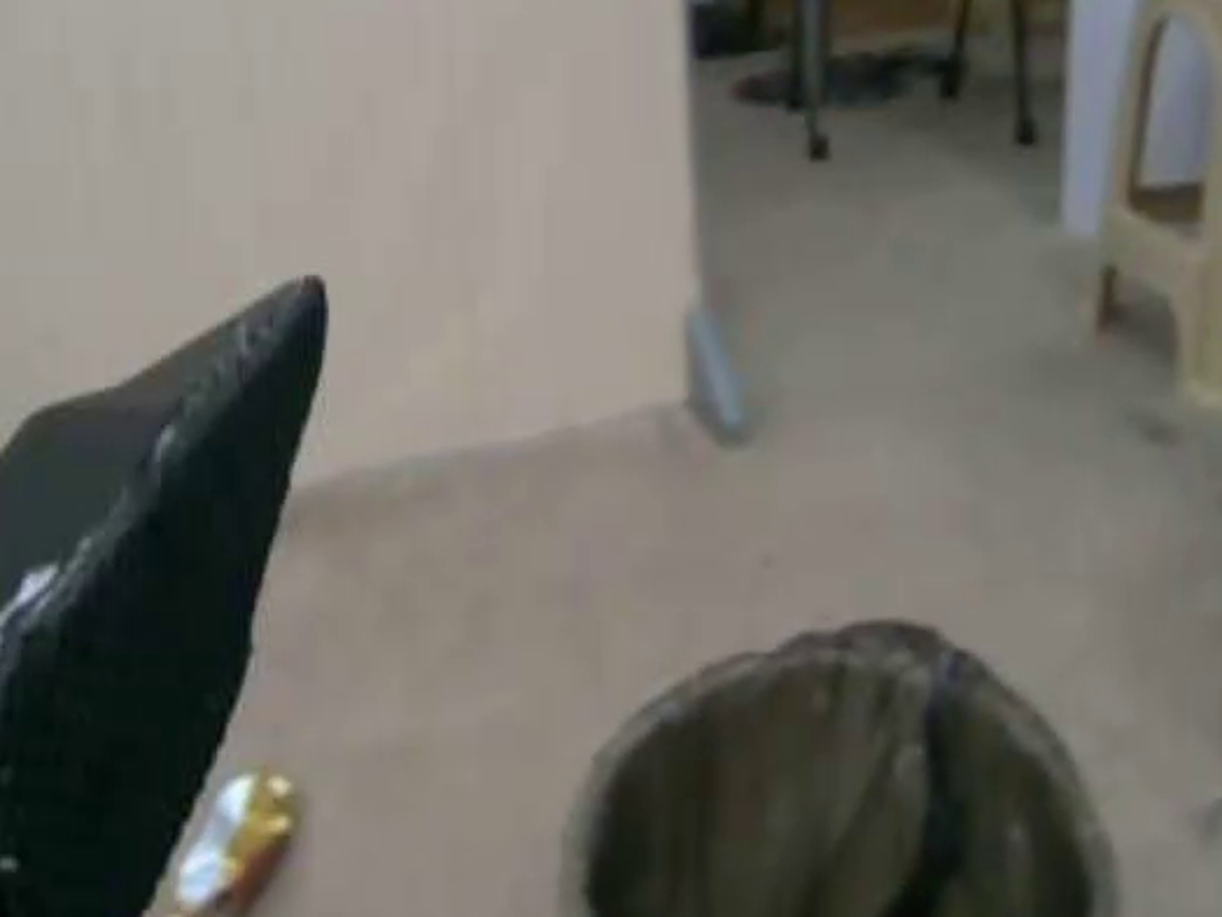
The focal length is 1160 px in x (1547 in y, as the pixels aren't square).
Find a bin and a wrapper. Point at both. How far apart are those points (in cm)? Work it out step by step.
Bin: at (836, 864), depth ≈ 66.5 cm
Wrapper: at (227, 869), depth ≈ 90.2 cm
Difference across the image ≈ 45.0 cm
Depth difference = 90.2 − 66.5 = 23.7 cm
Total distance = √(difference across the image² + depth difference²) = √(45.0² + 23.7²) = 50.9 cm
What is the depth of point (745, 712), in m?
0.650
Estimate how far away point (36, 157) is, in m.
1.324
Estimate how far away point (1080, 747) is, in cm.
101.0
